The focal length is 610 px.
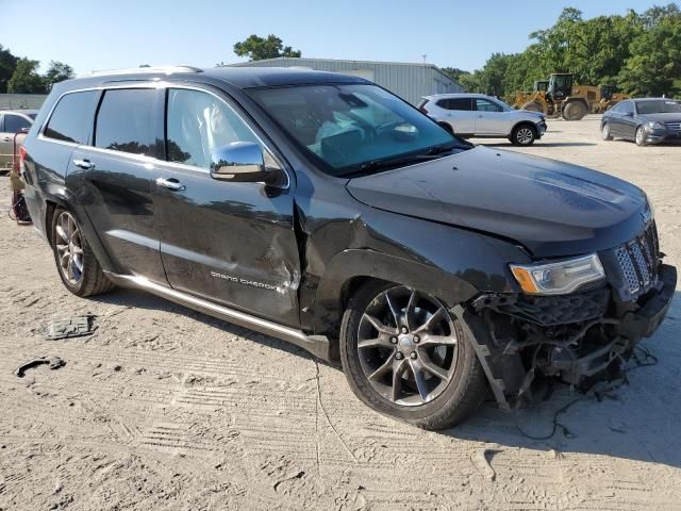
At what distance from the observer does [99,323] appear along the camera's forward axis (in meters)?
4.75

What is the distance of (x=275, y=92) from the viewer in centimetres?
375

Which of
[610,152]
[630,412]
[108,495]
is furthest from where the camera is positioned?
[610,152]

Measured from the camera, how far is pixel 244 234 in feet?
11.6

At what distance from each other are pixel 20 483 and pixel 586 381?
2.86m

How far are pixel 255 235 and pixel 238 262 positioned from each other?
0.24 metres

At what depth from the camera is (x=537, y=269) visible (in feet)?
8.64

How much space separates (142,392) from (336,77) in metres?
2.50

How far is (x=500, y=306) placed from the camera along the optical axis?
2.67 meters

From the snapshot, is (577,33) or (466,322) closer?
(466,322)

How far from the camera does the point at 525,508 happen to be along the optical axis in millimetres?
2529

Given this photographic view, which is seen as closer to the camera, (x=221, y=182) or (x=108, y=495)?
(x=108, y=495)

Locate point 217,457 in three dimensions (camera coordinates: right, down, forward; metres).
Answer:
(-0.60, 0.98, 2.95)

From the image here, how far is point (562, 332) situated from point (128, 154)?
10.2 ft

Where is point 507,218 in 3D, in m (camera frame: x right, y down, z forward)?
(0.76, -0.17, 2.77)

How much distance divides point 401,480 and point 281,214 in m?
1.49

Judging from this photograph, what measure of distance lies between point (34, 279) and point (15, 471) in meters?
3.48

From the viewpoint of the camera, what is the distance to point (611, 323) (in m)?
2.81

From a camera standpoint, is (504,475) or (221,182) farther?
(221,182)

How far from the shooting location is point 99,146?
15.1 ft

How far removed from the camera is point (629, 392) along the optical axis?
11.0 ft

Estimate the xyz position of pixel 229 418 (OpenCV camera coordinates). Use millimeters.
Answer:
(-601, 883, 3285)

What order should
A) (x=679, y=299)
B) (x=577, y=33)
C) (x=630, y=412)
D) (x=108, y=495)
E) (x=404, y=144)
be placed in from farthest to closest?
(x=577, y=33) → (x=679, y=299) → (x=404, y=144) → (x=630, y=412) → (x=108, y=495)
